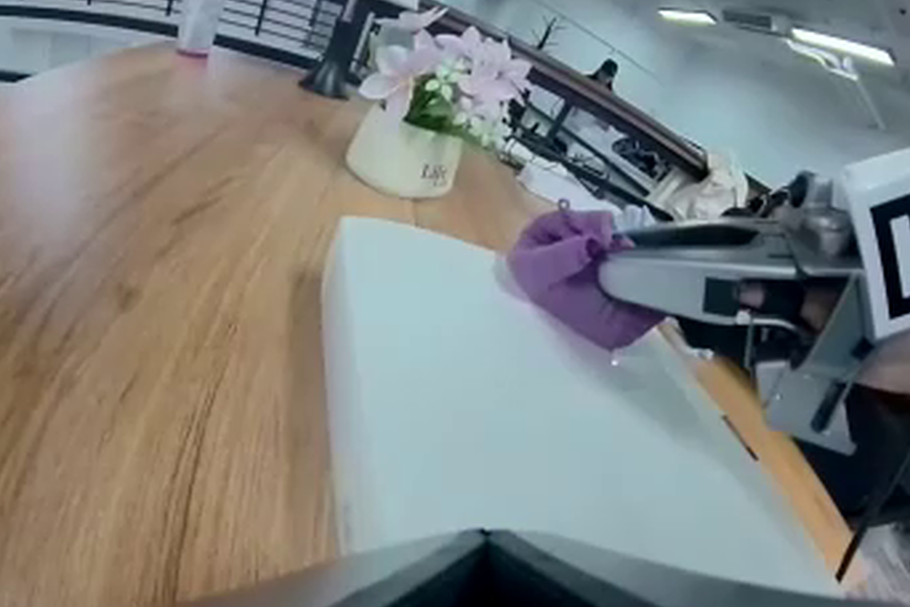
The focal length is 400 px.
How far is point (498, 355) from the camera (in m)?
0.180
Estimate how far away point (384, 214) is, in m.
0.382
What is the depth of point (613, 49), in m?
4.927
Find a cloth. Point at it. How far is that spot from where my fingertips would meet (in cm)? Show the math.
Where the fingertips would meet: pixel (509, 513), depth ≈ 11.0 cm
Cloth: pixel (557, 251), depth ≈ 21.9 cm
Ahead = object depth - fingertip depth = 21.9 - 11.0 = 10.9 cm
Right of the fingertips ≈ 3.4 cm
Down from the fingertips ≈ -9.7 cm
Straight-line distance = √(ahead² + right² + down²) = √(10.9² + 3.4² + (-9.7)²) = 15.0 cm
